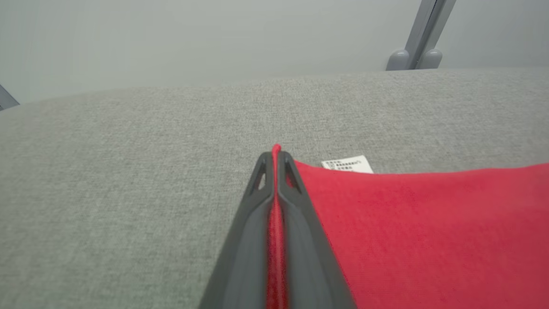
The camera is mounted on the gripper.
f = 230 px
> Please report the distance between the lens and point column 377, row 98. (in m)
0.182m.
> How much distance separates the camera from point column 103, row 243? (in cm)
11.5cm.
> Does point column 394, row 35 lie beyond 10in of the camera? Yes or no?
Yes.
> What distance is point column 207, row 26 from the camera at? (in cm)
43.5cm.
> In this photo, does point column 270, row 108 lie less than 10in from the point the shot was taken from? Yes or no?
Yes.
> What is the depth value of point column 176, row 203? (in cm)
12.8cm.
